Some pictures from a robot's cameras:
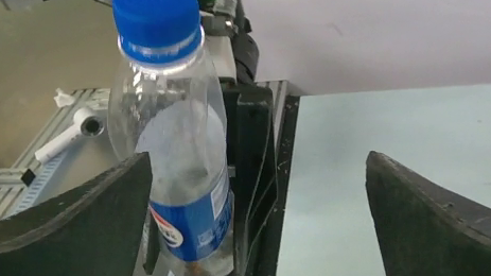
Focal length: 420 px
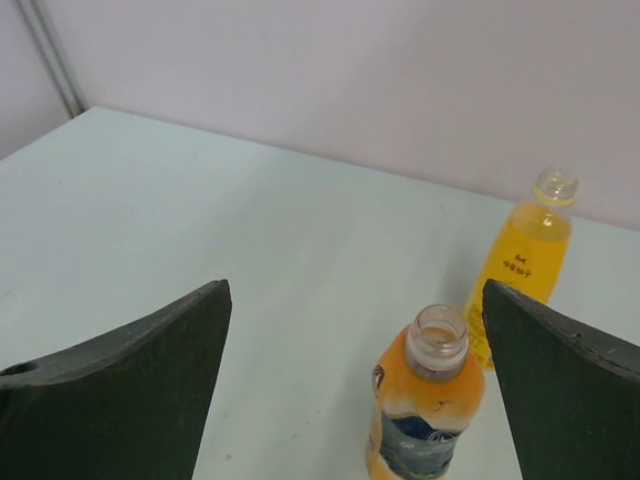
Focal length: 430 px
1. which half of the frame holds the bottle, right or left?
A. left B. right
B. right
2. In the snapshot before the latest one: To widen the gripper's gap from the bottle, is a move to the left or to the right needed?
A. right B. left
A. right
